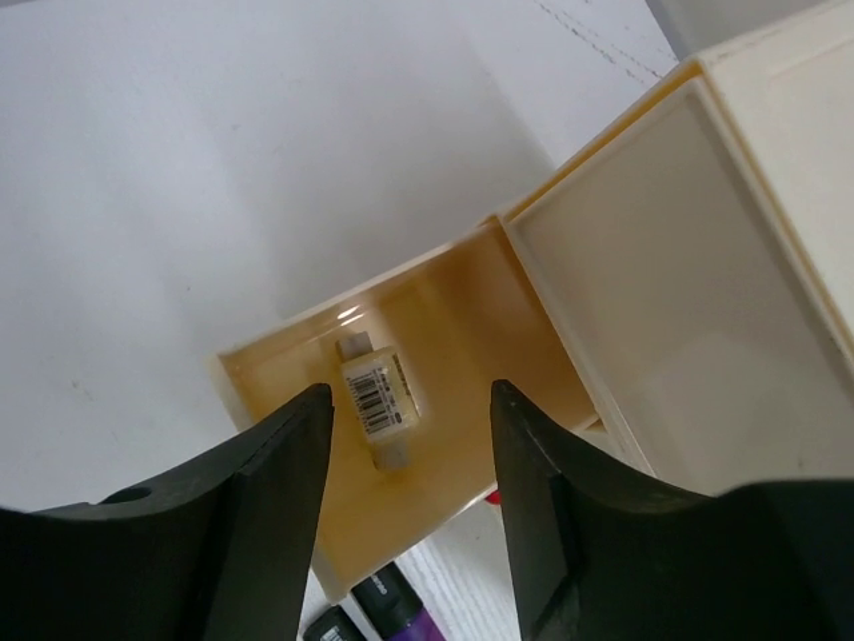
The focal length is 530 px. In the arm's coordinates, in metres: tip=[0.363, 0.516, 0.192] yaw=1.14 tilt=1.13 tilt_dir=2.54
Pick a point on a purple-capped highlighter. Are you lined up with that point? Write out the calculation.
Purple-capped highlighter: pixel (387, 597)
Going straight down, the gripper lands at: (376, 404)
Gap right in the picture ≈ 0.033 m
Gap up in the picture ≈ -0.091 m
Picture right, in the arm's axes = (cos(yaw), sin(yaw)) = (cos(1.14), sin(1.14)) = (0.418, 0.909)
Picture up, in the arm's axes = (-sin(yaw), cos(yaw)) = (-0.909, 0.418)
Move = gap right × picture right + gap up × picture up = 0.033 × (0.418, 0.909) + (-0.091) × (-0.909, 0.418) = (0.097, -0.008) m
Target = tip + move = (0.363, 0.516) + (0.097, -0.008) = (0.460, 0.508) m
Length of the move = √(0.097² + (-0.008)²) = 0.097 m
Lined up (within 0.02 m)? 0.097 ≥ 0.02, so no
